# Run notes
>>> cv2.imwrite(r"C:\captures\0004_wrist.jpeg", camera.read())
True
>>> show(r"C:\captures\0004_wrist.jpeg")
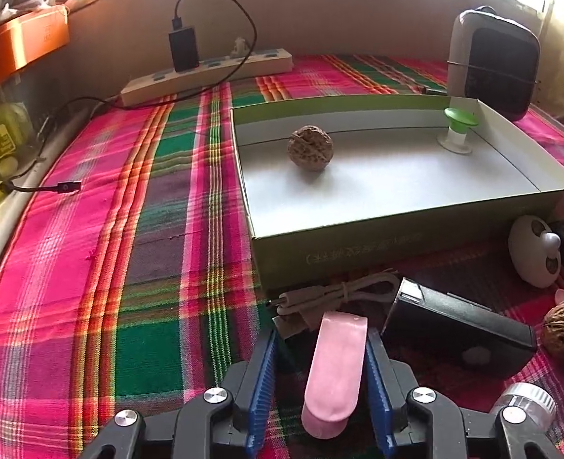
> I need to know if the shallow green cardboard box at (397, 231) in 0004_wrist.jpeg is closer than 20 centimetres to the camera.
Yep
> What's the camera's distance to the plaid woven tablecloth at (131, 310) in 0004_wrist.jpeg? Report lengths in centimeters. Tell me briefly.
Roughly 14.4 centimetres from the viewpoint.
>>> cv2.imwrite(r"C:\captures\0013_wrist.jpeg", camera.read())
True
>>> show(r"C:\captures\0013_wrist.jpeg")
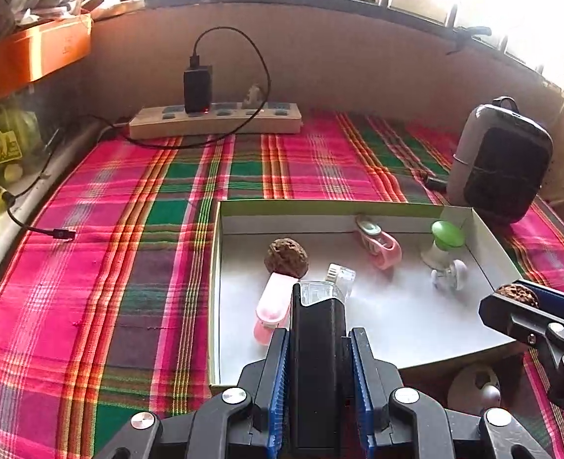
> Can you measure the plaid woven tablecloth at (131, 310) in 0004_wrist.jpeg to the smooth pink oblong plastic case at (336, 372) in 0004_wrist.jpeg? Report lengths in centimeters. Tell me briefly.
roughly 11.1 centimetres
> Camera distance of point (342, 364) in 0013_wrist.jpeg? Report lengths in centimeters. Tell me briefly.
Depth: 9.9 centimetres.
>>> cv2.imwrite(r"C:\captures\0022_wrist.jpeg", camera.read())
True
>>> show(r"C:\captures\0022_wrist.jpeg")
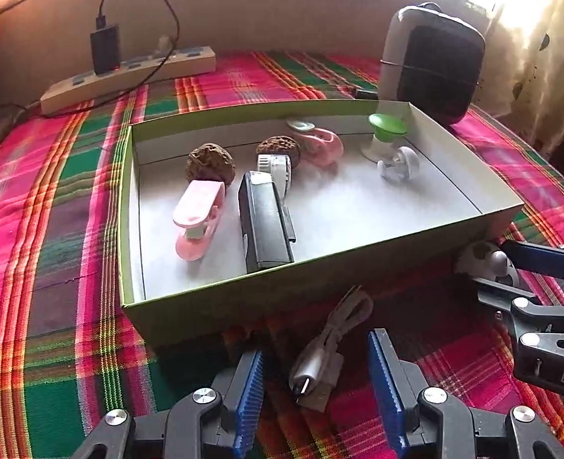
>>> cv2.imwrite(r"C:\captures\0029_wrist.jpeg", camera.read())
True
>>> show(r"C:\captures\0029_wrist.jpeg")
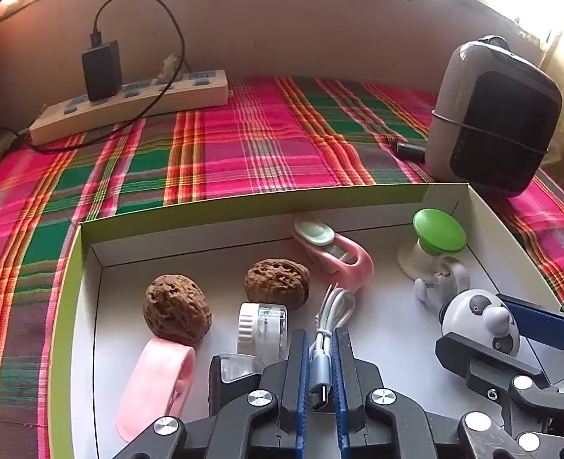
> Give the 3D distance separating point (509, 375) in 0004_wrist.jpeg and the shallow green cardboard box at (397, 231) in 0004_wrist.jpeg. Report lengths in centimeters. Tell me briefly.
Estimated: 8.5 centimetres.
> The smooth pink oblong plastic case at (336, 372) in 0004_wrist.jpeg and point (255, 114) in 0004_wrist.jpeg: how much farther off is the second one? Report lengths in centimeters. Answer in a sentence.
The gap is 13.7 centimetres.
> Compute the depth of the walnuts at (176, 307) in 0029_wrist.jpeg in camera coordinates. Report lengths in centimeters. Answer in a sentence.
I'd say 11.4 centimetres.
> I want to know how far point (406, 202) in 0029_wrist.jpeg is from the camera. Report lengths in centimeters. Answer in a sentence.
I'd say 18.0 centimetres.
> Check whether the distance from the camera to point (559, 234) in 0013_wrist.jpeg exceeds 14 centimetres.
Yep
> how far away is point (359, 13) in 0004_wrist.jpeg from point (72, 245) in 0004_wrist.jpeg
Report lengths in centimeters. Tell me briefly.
About 57.1 centimetres, straight-line.
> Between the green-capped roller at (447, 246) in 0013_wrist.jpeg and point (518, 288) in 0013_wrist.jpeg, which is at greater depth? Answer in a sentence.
That's the green-capped roller at (447, 246) in 0013_wrist.jpeg.
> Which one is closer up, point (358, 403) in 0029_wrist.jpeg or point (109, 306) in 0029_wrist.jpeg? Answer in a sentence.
That would be point (358, 403) in 0029_wrist.jpeg.
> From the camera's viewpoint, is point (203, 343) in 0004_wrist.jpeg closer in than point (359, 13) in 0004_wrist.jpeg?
Yep
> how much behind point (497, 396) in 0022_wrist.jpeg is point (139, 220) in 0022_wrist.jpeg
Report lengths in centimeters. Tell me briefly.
Something like 6.3 centimetres.
